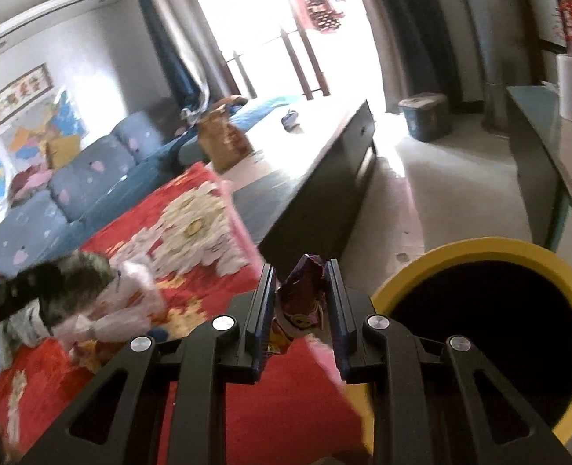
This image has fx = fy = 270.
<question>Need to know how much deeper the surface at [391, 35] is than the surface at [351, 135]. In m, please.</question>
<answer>approx. 0.22 metres</answer>
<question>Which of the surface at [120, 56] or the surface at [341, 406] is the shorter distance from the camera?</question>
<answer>the surface at [341, 406]</answer>
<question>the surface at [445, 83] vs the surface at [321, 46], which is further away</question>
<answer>the surface at [321, 46]</answer>
